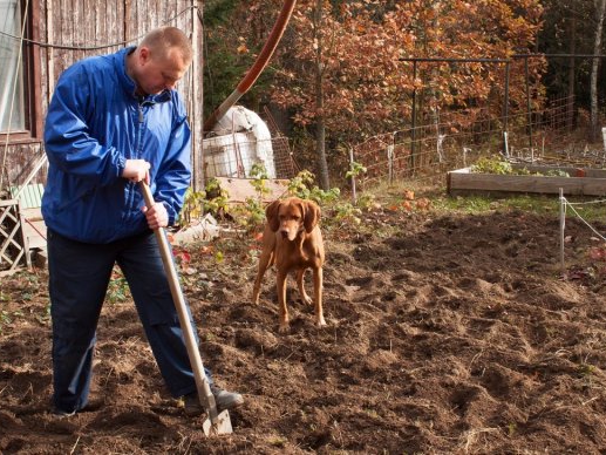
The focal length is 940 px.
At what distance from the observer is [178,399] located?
519 centimetres

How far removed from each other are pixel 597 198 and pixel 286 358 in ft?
27.7

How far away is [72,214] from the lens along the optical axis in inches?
175

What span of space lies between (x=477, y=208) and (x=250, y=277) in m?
5.28

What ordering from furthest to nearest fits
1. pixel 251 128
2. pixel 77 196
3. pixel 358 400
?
pixel 251 128 > pixel 358 400 > pixel 77 196

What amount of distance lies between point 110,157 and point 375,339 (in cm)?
302

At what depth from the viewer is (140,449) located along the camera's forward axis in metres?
4.40

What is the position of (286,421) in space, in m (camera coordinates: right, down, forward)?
(-0.09, 1.01, 4.93)

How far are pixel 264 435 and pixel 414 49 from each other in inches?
661

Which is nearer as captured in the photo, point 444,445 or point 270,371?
point 444,445

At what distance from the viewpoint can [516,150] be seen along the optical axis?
744 inches

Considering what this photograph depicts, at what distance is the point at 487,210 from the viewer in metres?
12.9

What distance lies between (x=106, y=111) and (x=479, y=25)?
19.6 meters

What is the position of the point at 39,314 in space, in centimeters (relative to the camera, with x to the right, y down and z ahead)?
(-210, 70, 749)

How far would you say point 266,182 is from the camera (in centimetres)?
1115

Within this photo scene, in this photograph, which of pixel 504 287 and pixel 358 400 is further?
pixel 504 287

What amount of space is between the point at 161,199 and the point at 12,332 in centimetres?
293

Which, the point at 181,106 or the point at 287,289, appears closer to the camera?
the point at 181,106

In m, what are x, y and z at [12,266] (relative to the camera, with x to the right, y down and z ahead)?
(-2.79, 0.38, 9.00)

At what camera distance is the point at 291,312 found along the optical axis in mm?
7429

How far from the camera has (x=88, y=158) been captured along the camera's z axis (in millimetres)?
4149

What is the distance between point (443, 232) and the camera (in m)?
11.3

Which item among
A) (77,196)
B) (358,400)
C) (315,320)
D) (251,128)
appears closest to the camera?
(77,196)
